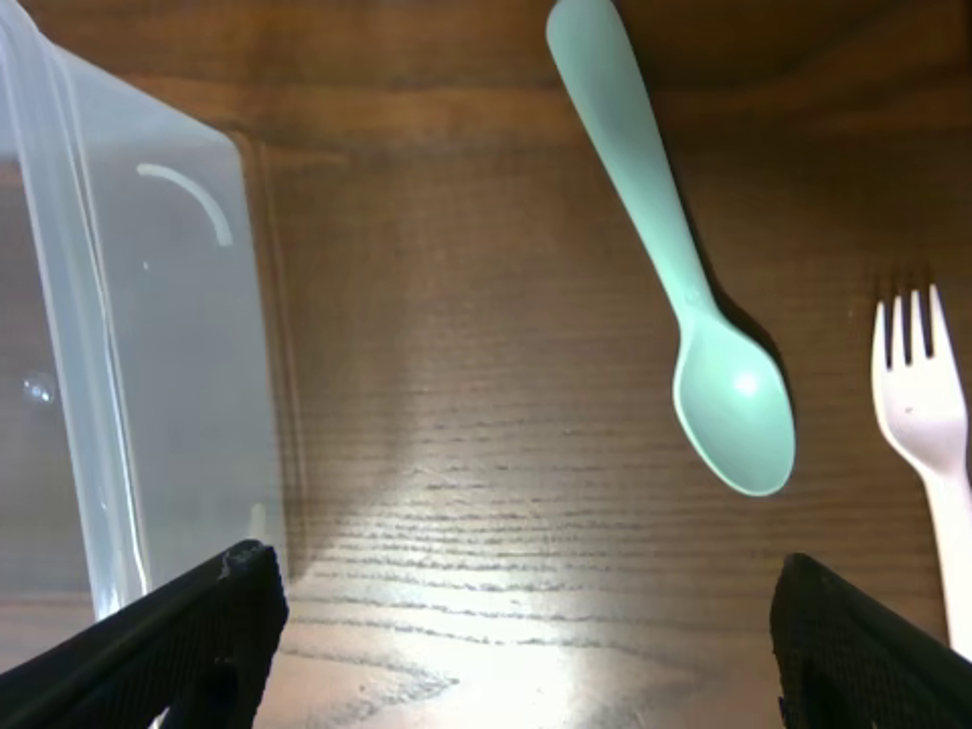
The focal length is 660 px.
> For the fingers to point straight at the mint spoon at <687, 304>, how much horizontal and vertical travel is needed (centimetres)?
5.0 centimeters to the right and 0.5 centimeters up in the gripper frame.
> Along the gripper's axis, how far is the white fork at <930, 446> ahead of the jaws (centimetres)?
10.2 centimeters along the approach axis.
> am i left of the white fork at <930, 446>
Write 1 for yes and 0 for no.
1
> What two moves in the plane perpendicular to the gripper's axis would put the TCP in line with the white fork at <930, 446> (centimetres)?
The in-plane displacement from the gripper axis to the white fork at <930, 446> amounts to 12.7 centimeters to the right and 3.6 centimeters down.
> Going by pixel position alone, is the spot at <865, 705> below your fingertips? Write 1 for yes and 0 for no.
1.
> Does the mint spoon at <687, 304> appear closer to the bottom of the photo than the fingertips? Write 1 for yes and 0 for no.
0.
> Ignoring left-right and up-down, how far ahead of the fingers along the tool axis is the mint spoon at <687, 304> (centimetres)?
11.6 centimeters from the fingertips.
